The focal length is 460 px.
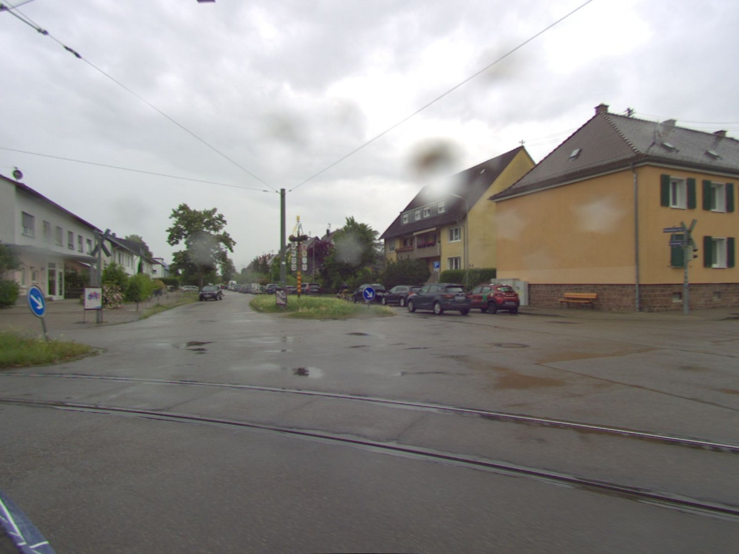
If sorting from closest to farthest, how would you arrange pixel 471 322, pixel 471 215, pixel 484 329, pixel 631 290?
pixel 484 329 < pixel 471 322 < pixel 631 290 < pixel 471 215

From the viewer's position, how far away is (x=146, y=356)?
9.32m

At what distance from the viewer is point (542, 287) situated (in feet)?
86.9

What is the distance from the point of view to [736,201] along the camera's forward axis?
77.2 feet

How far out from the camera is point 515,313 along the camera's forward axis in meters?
24.0

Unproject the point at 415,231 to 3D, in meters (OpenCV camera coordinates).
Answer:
(4.78, -4.59, 47.82)

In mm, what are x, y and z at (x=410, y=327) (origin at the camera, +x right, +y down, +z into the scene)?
(1347, 1623, 15168)

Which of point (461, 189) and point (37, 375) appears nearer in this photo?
point (37, 375)

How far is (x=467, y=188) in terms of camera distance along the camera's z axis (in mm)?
45087

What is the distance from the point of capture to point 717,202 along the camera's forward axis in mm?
23381

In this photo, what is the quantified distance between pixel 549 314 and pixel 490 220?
19465 mm

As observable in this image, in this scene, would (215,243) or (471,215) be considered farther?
(215,243)

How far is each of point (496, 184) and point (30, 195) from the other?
3455cm

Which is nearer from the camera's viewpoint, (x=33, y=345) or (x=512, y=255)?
(x=33, y=345)

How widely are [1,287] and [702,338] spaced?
3096cm

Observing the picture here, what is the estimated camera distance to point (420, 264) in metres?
41.7

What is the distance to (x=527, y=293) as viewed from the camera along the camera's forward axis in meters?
27.3

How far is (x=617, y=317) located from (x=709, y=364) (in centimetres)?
1309

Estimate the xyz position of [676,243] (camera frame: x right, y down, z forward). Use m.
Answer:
(12.94, -1.37, 19.45)

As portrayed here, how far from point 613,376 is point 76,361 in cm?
2206

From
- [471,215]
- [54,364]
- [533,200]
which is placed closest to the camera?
[54,364]

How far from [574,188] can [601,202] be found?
6.29 ft

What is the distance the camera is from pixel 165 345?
37.3ft
